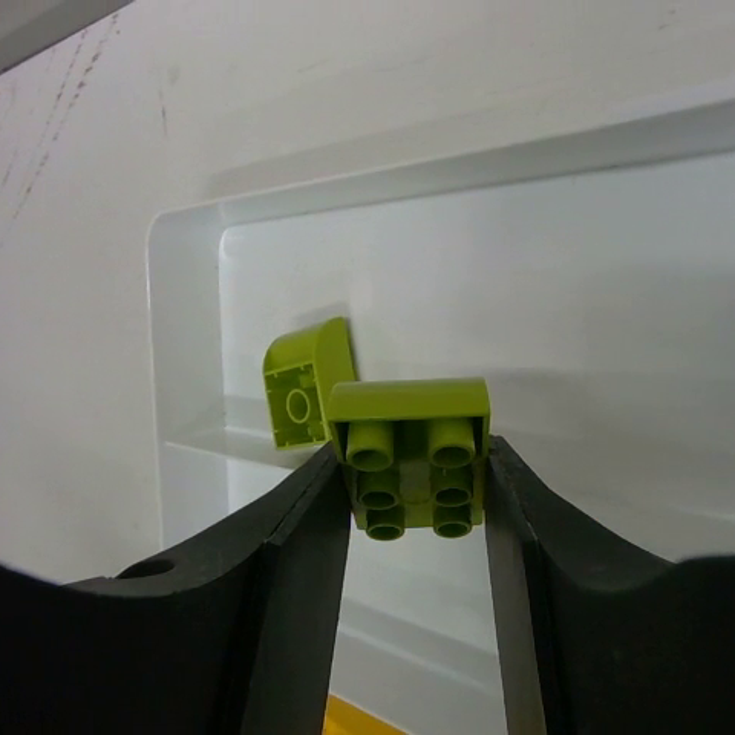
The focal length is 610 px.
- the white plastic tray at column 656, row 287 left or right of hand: Right
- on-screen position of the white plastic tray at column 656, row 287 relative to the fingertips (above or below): Above
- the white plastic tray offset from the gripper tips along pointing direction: 4.5 centimeters
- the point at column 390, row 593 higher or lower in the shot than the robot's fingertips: Lower
